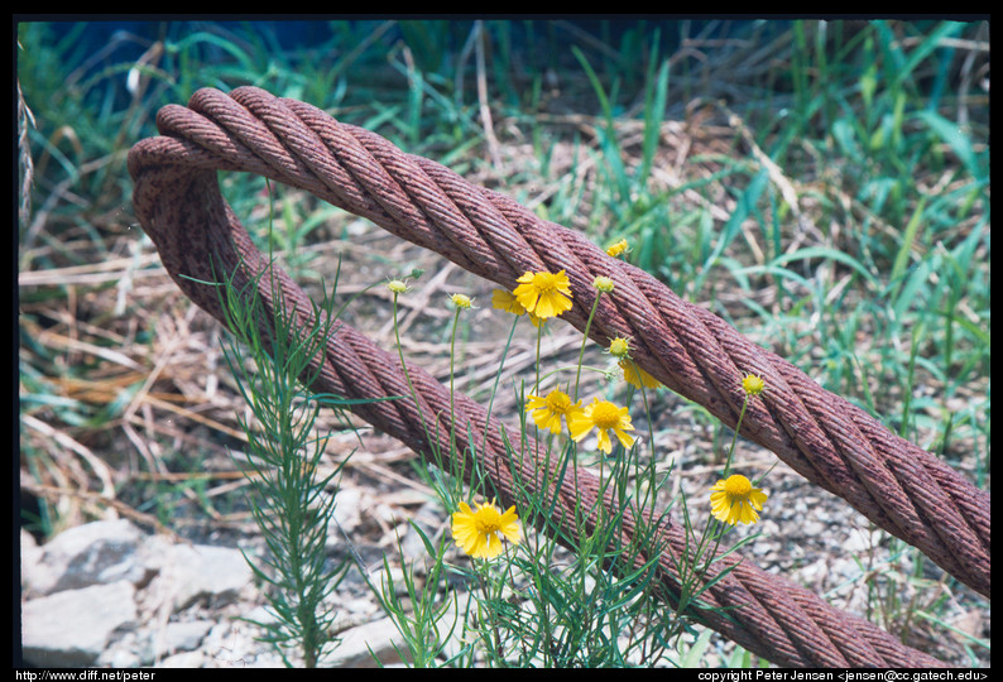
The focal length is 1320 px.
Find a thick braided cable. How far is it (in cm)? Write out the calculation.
Location: (632, 315)
Opposite edges: (196, 94), (985, 529)
Size in pixels = sqrt((985 - 196)^2 + (529 - 94)^2) = 901 px
True size ≈ 29.7 cm
Distance = focal length * true size / size in pixels = 1320 * 29.7 / 901 = 43.5 cm
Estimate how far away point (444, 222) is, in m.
0.436
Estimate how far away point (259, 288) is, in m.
0.492
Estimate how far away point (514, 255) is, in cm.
43.2
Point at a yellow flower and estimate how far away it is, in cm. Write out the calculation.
Location: (484, 529)
Opposite edges: (452, 531), (518, 527)
Size in pixels = sqrt((518 - 452)^2 + (531 - 527)^2) = 66 px
True size ≈ 2.1 cm
Distance = focal length * true size / size in pixels = 1320 * 2.1 / 66 = 42.0 cm
